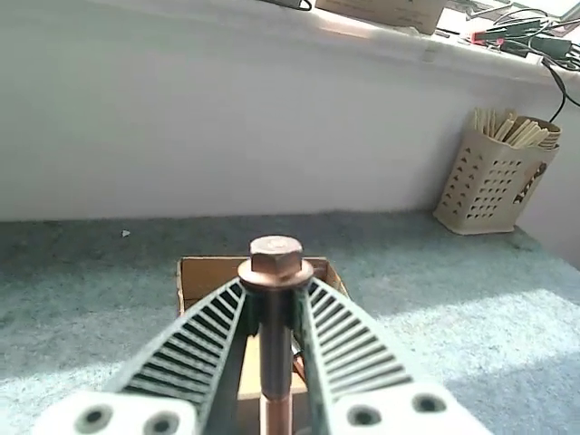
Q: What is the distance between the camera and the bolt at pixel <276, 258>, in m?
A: 0.112
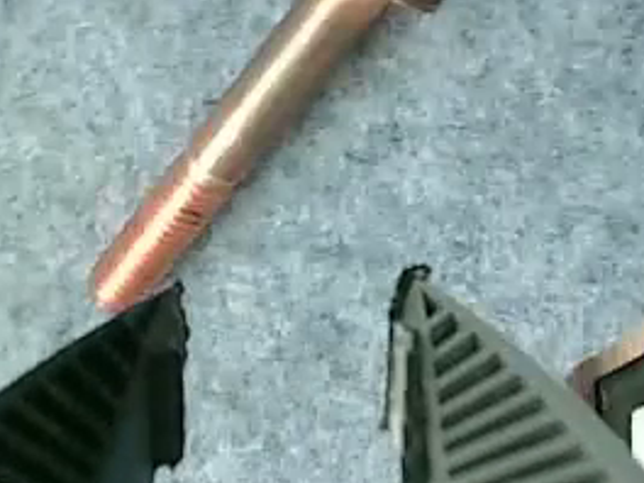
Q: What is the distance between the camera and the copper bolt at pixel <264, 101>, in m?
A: 0.149
